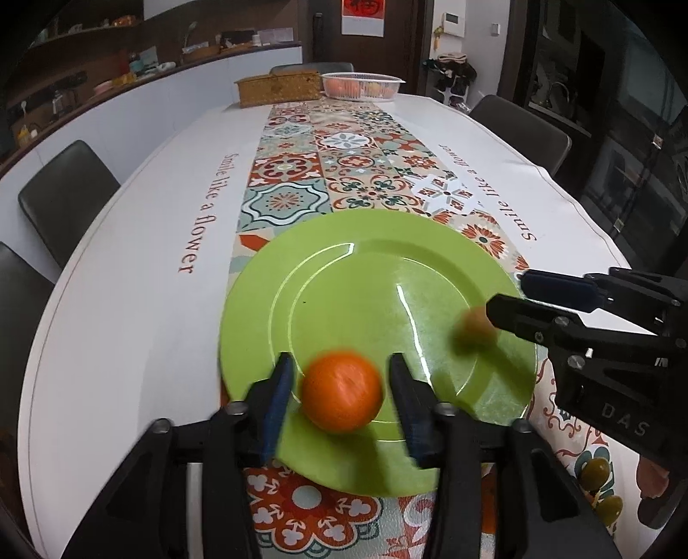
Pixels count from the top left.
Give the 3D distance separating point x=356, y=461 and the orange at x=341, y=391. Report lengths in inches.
approx. 2.3 inches
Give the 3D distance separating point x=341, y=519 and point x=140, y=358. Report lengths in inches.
approx. 7.1 inches
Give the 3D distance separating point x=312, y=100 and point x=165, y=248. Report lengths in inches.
approx. 26.3 inches
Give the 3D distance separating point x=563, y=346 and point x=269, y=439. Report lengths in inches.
approx. 4.2 inches
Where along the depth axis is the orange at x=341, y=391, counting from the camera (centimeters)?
approx. 8.7 centimeters
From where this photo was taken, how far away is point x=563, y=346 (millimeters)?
approx. 71 millimeters
